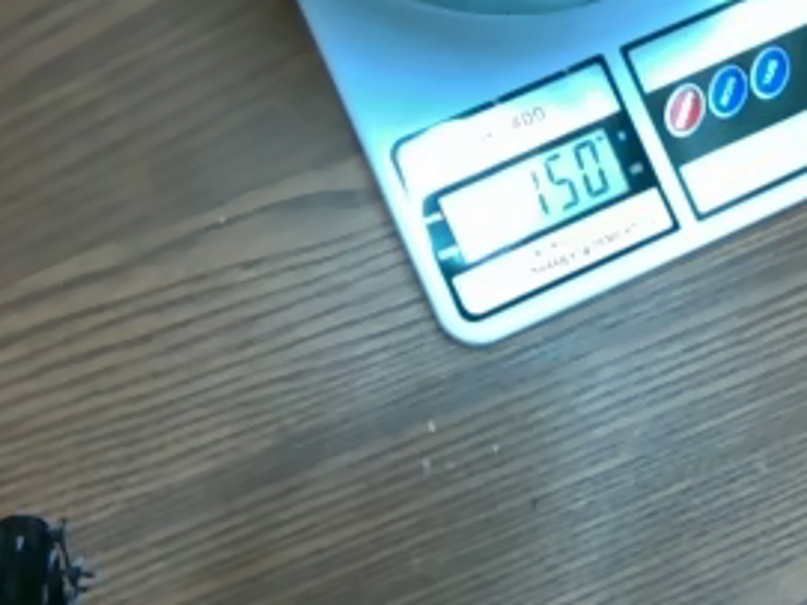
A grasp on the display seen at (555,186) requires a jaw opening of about 21 mm.
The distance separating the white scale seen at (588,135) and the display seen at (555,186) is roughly 18 mm.
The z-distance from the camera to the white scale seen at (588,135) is 281 mm.
